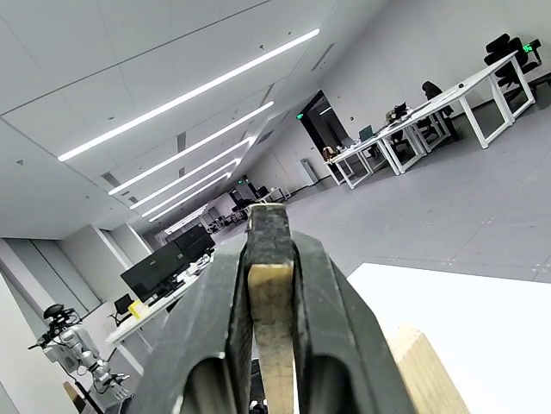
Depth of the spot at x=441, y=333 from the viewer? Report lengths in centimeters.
44.3 cm
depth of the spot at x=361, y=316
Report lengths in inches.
2.4 in
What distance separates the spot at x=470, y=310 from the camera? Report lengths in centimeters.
44.4 cm
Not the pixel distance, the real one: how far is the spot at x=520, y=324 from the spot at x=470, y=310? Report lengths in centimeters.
7.4 cm
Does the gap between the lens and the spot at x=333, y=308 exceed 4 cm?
yep
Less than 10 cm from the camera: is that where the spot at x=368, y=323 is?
yep
